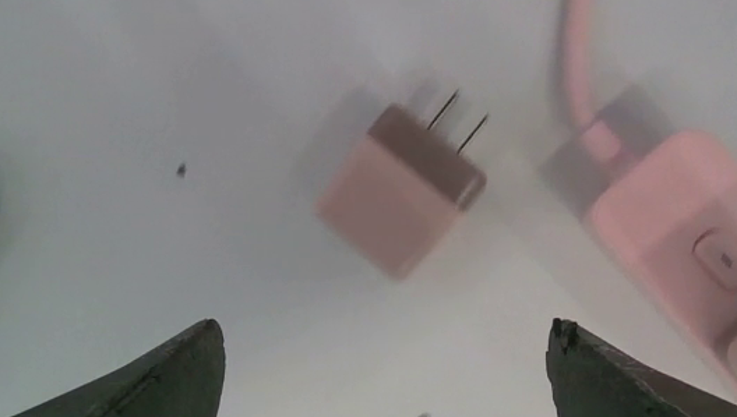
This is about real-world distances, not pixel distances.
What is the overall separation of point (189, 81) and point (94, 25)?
45 millimetres

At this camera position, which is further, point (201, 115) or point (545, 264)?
point (201, 115)

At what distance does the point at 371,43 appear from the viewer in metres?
0.223

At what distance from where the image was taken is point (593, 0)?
0.210 m

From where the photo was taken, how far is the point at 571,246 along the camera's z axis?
0.208m

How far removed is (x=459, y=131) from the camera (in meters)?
0.217

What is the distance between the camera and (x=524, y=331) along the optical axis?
210 mm

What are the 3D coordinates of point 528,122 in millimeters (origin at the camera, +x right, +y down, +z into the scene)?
(56, -30, 212)

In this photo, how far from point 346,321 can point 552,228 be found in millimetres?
82

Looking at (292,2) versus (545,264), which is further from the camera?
(292,2)

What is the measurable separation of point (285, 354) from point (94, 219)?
0.093 metres

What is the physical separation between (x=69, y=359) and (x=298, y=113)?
0.444ft

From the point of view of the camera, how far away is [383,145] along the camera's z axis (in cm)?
19.4

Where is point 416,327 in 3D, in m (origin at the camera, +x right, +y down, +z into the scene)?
(0.018, 0.044, 0.216)

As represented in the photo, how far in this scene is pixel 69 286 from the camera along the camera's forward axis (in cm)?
24.2

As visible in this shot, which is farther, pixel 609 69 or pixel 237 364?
pixel 237 364

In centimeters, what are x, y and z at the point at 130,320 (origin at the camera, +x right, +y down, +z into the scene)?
(-9.4, 4.4, 23.7)

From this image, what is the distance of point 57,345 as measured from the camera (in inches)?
9.51

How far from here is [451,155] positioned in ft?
0.631

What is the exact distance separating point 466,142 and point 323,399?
0.108m

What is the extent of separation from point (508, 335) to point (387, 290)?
4.7 cm
